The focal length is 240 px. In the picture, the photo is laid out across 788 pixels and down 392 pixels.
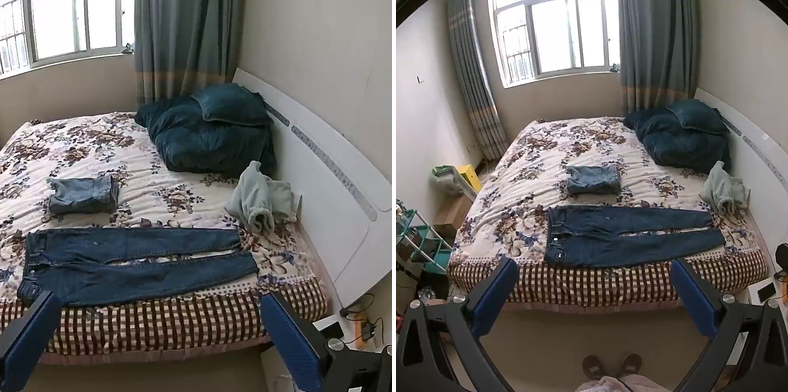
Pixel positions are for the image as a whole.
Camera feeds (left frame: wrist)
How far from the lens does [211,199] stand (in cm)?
115.7

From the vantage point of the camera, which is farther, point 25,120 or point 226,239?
point 25,120

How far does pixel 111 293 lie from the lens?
27.78 inches

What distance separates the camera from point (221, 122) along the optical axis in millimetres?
1278

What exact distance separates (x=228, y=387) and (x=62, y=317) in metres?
0.875

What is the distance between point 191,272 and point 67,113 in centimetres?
191.8

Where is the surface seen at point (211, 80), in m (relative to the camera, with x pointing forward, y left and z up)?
(1.950, -0.160, 1.031)

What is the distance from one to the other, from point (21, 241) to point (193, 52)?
1869mm

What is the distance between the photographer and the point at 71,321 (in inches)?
23.75

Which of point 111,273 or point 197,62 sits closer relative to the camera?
point 111,273

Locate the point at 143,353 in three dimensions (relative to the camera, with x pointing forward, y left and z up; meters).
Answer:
(0.614, 0.150, -0.489)

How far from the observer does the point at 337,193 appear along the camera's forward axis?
93.4 centimetres

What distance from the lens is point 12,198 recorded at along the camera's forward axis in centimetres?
99.2

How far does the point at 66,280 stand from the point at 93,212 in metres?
0.356

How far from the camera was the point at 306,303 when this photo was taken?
31.28 inches

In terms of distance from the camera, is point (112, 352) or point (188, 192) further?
point (188, 192)

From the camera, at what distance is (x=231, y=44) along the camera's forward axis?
1778mm

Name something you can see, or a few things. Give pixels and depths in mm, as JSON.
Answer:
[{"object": "pale green garment", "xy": [264, 201], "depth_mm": 1006}, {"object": "bed", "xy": [162, 325], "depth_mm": 659}, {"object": "white headboard", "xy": [357, 201], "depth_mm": 827}]
